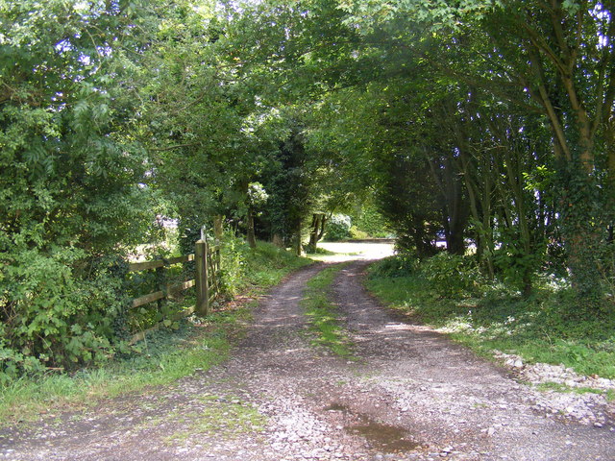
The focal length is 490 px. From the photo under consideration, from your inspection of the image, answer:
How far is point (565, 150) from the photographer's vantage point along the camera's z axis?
905 cm

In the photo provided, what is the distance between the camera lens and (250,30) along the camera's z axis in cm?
927

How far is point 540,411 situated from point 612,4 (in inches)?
271

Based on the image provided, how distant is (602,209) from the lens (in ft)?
28.1

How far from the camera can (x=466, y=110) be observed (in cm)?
1307

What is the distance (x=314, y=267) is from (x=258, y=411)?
882 inches

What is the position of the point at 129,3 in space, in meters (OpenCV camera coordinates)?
(-2.14, -2.73, 5.86)

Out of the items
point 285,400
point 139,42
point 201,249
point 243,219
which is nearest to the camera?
point 285,400

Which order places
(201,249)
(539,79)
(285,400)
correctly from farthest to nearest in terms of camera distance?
(201,249) → (539,79) → (285,400)

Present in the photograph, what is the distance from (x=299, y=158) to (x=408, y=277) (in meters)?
11.2

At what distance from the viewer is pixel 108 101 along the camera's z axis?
19.6 ft

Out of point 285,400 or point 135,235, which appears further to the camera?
point 135,235

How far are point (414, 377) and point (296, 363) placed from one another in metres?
1.83

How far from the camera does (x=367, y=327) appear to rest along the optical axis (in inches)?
415

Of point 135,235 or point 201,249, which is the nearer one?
point 135,235

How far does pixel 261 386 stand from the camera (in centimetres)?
626

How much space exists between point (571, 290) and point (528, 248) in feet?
7.70

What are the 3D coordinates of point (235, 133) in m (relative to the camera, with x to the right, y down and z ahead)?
(-1.57, -2.14, 10.72)

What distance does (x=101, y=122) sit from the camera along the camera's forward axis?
5914 mm

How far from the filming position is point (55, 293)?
5.98 meters

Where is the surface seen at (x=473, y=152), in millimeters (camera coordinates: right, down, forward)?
(4604, -2175, 13562)

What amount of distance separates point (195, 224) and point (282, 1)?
5049 mm

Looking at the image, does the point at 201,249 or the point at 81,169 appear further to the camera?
the point at 201,249
